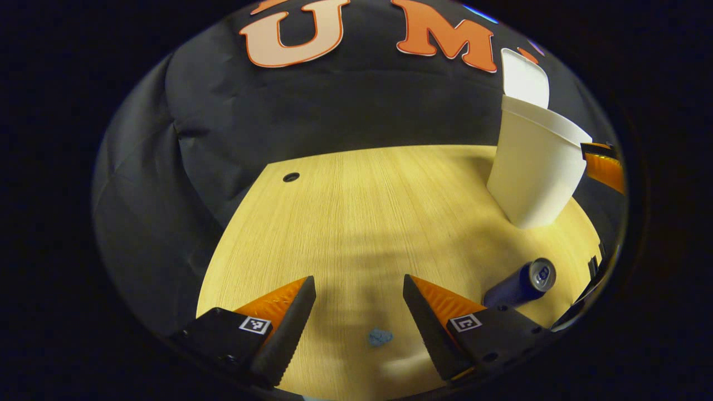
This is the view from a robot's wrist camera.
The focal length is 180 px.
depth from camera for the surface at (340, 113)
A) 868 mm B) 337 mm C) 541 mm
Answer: B
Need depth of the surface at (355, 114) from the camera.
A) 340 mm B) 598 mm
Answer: A
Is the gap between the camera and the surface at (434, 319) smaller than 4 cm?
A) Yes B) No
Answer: B
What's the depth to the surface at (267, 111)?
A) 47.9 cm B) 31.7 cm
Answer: B
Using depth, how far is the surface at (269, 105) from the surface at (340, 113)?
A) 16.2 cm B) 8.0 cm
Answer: A
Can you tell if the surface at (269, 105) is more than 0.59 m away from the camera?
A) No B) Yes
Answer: A
